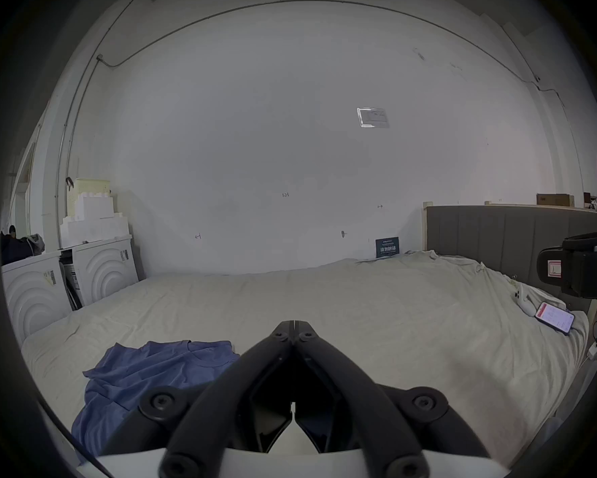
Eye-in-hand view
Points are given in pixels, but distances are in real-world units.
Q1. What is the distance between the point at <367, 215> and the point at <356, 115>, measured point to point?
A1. 696 millimeters

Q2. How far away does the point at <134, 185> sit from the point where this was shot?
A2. 1158 millimeters

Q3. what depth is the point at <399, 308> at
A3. 527 millimeters

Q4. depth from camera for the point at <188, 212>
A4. 1190 millimeters

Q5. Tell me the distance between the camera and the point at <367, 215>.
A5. 1188 millimeters

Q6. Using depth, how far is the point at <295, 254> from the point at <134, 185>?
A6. 1441 millimeters

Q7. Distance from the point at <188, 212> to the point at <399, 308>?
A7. 1339 millimeters

